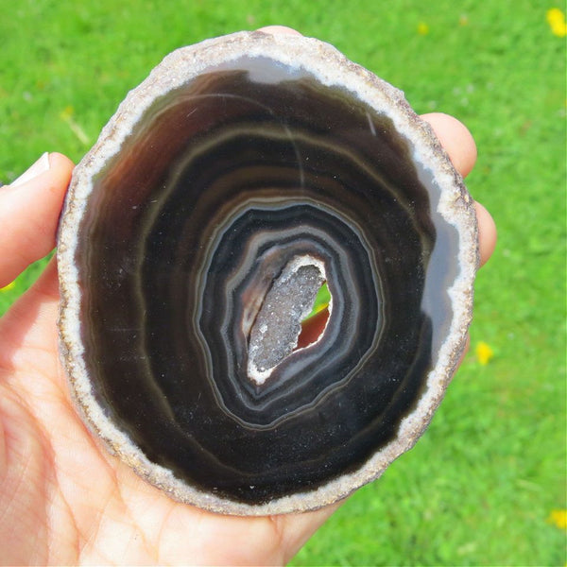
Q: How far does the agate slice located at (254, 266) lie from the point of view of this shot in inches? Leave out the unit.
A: 7.8
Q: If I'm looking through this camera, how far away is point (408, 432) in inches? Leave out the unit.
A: 7.8
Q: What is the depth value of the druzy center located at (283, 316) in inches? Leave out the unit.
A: 8.2
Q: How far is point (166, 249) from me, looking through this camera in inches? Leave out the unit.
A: 7.6
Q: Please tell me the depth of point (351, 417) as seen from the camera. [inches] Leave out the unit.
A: 7.8
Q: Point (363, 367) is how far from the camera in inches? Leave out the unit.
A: 7.7
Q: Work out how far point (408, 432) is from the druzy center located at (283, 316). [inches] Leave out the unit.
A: 1.5
